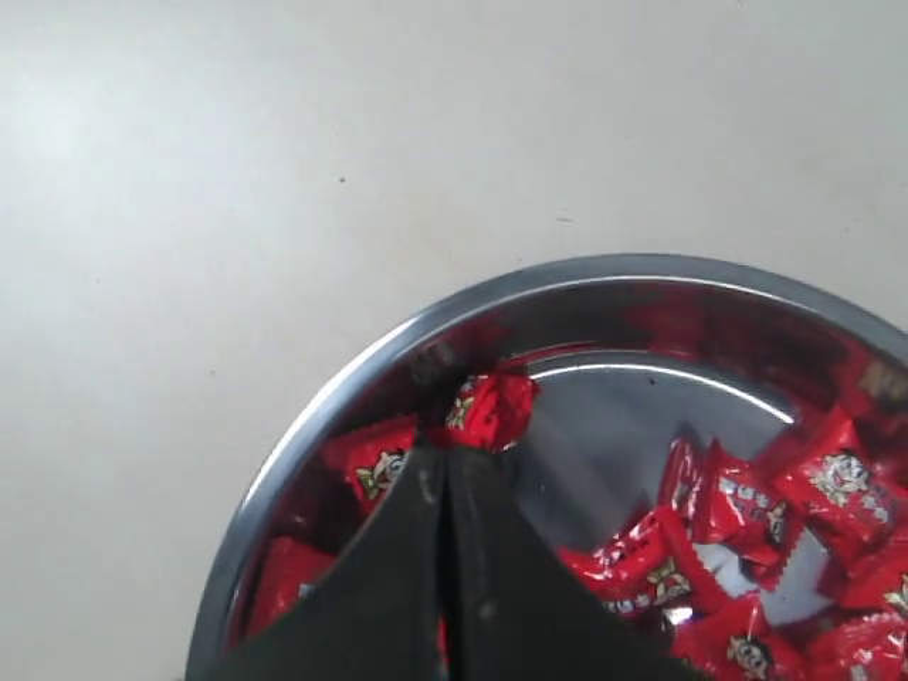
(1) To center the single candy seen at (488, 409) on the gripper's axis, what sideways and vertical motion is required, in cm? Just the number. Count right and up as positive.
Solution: 1.2, -2.3
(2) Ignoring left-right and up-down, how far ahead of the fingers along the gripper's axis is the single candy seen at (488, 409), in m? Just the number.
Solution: 0.074
